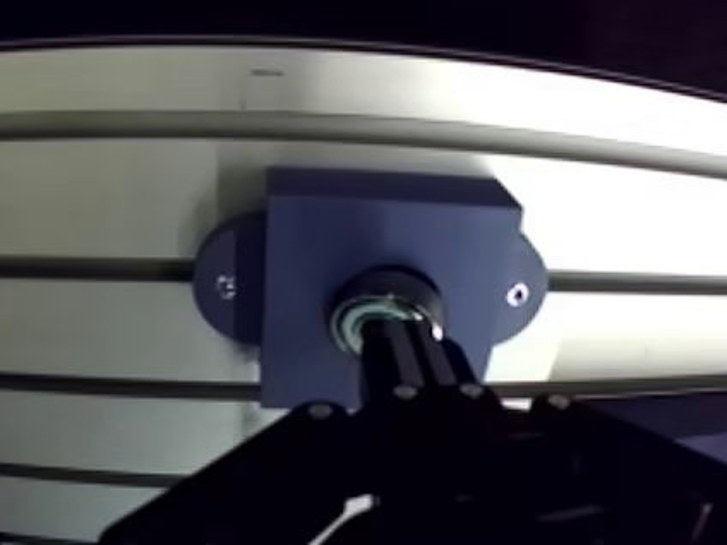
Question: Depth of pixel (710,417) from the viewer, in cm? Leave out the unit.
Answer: 25.5

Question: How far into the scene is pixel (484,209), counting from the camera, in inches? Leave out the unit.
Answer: 7.5

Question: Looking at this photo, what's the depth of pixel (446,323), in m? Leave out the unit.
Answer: 0.204

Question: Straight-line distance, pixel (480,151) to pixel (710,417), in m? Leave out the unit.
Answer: 0.161

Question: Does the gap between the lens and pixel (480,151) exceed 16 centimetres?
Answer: yes

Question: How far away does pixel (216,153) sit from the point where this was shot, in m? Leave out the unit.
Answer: 0.195

